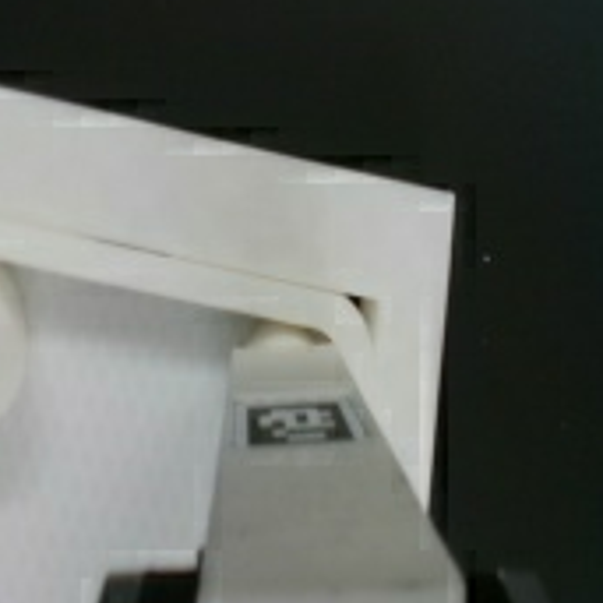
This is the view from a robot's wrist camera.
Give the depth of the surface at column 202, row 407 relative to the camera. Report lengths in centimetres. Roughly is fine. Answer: 19 centimetres
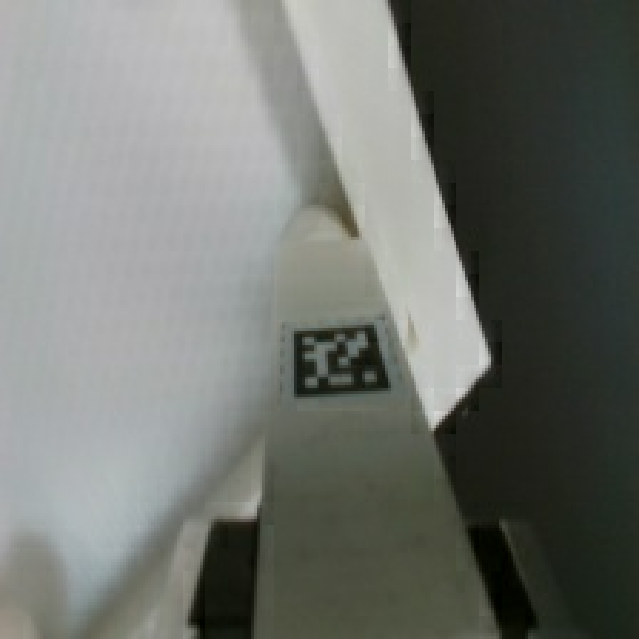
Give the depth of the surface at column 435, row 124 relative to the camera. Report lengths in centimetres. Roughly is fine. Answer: 18 centimetres
